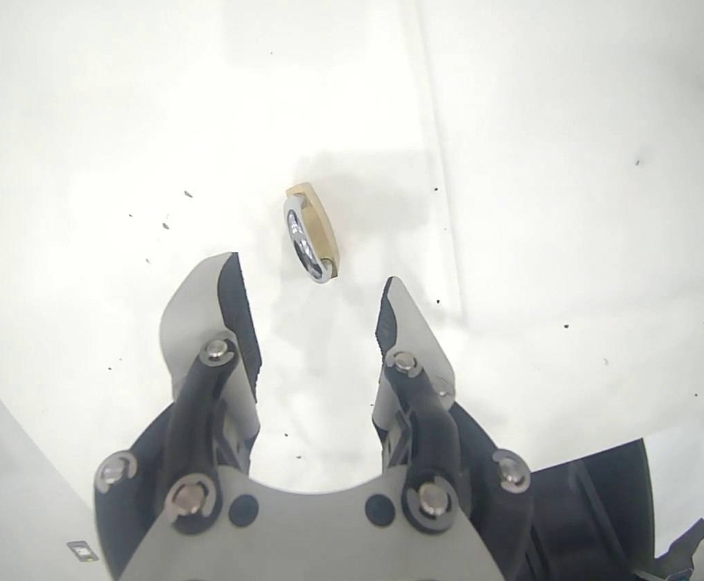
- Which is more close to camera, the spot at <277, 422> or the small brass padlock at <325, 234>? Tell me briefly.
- Closer: the small brass padlock at <325, 234>
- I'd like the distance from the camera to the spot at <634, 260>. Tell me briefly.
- Somewhere near 6.9 in.
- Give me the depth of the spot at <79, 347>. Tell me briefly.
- 7.8 in or so.
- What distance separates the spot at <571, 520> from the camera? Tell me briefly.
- It's about 25.8 in away.
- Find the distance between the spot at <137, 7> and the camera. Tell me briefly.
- 5.5 in.
